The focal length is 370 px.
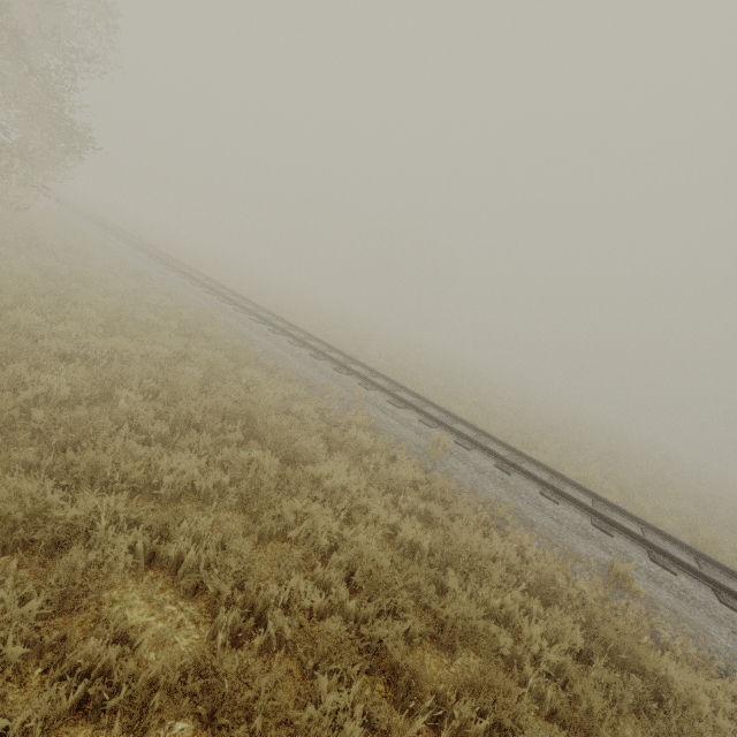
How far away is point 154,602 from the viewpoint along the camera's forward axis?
3262 mm

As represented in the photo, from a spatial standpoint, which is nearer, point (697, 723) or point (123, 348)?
point (697, 723)

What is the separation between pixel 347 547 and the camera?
4453 millimetres

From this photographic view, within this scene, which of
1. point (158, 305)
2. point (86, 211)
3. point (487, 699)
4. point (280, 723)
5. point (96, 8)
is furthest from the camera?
point (86, 211)

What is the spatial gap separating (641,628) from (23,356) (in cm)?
986

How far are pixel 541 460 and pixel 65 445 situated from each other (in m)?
12.8

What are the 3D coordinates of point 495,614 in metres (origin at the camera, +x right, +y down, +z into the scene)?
(1.60, 3.10, 4.64)

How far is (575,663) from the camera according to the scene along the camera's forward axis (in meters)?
4.61

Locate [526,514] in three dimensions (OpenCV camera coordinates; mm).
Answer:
(3083, 2837, 7176)

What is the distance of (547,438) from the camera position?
55.0ft

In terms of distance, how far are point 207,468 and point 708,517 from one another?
19890 millimetres

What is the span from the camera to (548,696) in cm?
372

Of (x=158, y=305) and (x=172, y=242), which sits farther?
(x=172, y=242)

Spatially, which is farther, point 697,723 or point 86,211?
point 86,211

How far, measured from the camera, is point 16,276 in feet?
29.7

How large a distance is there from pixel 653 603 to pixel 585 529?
1581 millimetres

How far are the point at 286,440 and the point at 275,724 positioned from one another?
3.81m

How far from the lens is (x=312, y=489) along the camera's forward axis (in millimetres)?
5539

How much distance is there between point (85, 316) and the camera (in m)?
7.47

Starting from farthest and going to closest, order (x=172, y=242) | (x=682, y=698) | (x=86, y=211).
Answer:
(x=172, y=242), (x=86, y=211), (x=682, y=698)

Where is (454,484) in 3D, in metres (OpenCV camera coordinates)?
(1.74, 2.35, 7.47)
